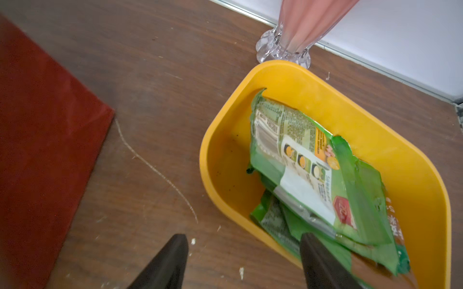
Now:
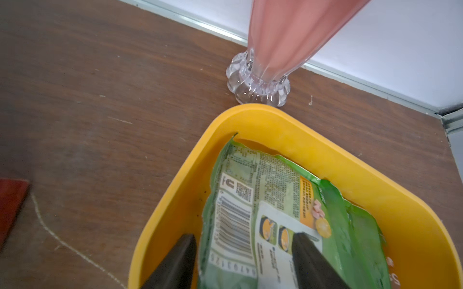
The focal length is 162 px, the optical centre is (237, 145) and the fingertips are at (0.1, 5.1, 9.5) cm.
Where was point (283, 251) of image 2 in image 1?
[301, 167]
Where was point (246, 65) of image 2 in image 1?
[274, 39]
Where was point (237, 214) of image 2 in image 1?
[268, 135]
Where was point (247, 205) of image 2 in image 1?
[274, 134]
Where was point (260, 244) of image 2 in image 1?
[285, 157]
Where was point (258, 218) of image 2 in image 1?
[283, 143]
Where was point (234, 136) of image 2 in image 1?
[264, 90]
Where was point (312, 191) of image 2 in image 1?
[326, 139]
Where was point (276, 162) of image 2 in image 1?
[296, 113]
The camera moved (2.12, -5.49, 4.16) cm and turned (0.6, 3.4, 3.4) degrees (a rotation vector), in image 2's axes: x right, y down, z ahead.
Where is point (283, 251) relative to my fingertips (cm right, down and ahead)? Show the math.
Match in image 1: (301, 167)
Lens distortion: small
With the camera's turn undone = (301, 167) rotated by (-0.6, -3.4, -3.4) degrees = (291, 165)
Disparity in y = 165 − 251 = -86 px
Pixels from centre = 165 − 145 = 20 px
Depth = (focal length × move down − pixels from centre × move ahead) ÷ disparity = (162 × (-5.49) − 20 × 4.16) ÷ (-86) = (-889.38 − 83.2) ÷ (-86) = -972.58 ÷ (-86) = 11.3 cm
Right of the camera ≈ 3.2 cm
Down from the camera ≈ 6.9 cm
Offset = (right, down, depth) − fingertips = (3.2, 6.9, 11.3) − (0.1, 5.1, 9.5) = (3.1, 1.8, 1.8) cm
Between the fingers? no
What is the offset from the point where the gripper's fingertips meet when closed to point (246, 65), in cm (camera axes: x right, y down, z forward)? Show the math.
Match in image 1: (274, 39)
Lens distortion: small, but non-square pixels can throw off triangulation
Depth ≈ 21.1 cm
Right of the camera ≈ 1.2 cm
Down from the camera ≈ -9.7 cm
Offset = (right, down, depth) − fingertips = (1.2, -9.7, 21.1) − (0.1, 5.1, 9.5) = (1.1, -14.8, 11.6) cm
Between the fingers? no
